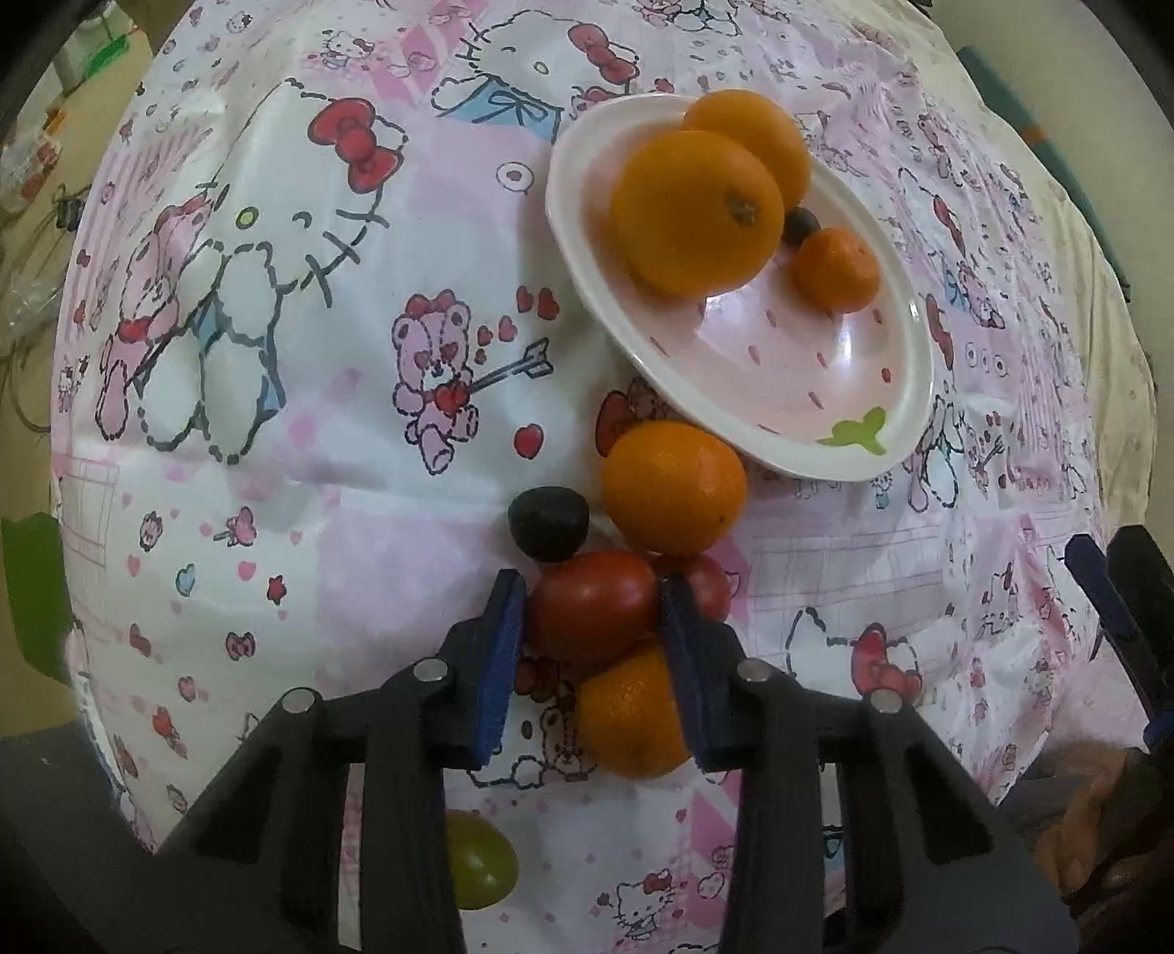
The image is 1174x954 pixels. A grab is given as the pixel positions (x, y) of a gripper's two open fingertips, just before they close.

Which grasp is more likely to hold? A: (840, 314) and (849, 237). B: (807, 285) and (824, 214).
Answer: A

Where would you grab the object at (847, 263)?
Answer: [[803, 214], [878, 323]]

